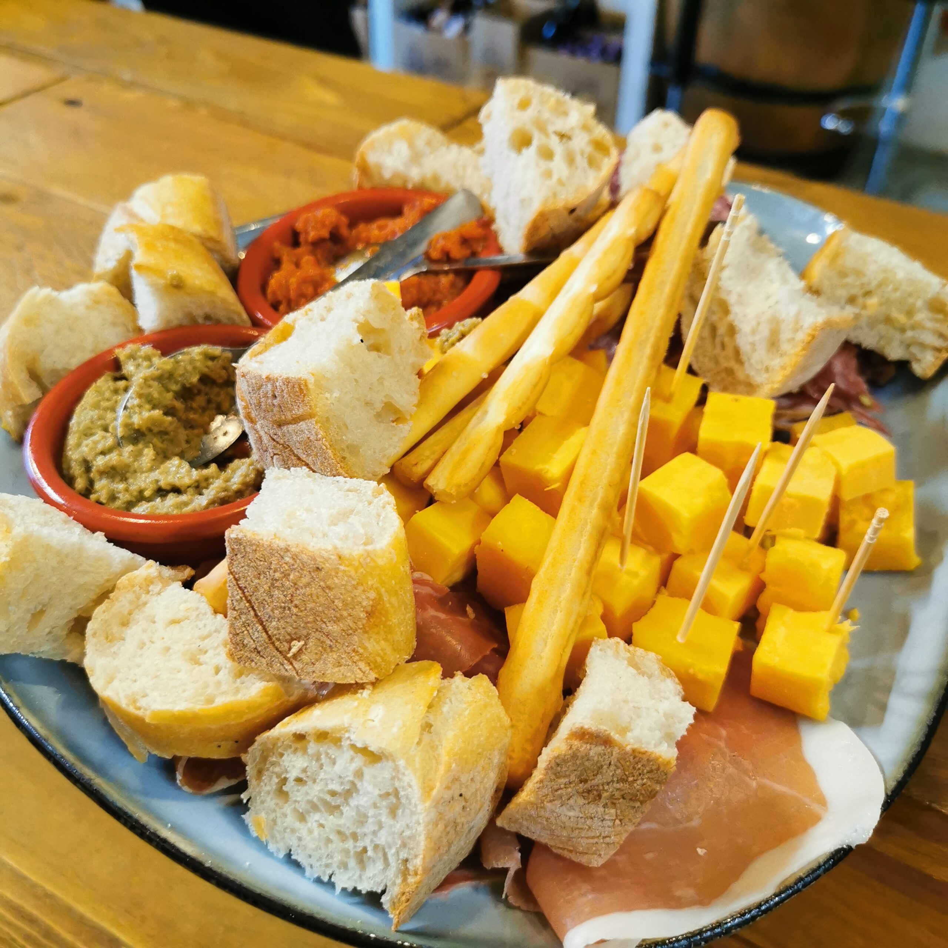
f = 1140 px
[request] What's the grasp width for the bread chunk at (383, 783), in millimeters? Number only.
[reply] 46
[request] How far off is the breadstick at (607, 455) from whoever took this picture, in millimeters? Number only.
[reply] 291
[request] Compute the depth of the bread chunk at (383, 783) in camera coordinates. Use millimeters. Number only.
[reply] 237
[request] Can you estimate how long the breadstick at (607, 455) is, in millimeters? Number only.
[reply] 177
